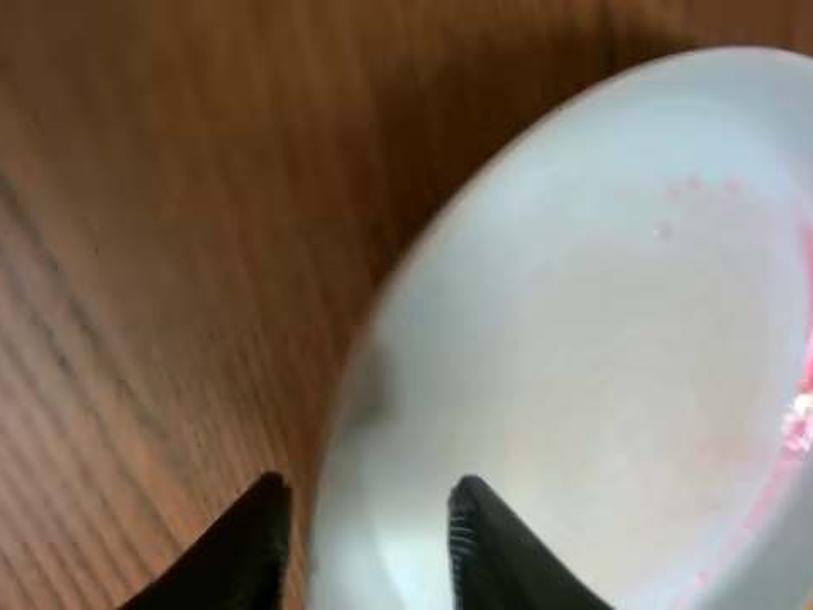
Do I correct left or right to get aligned with the top plate at pixel (624, 339)? right
Please tell me the depth of the top plate at pixel (624, 339) as seen from the camera. In cm, please. ~16.7 centimetres
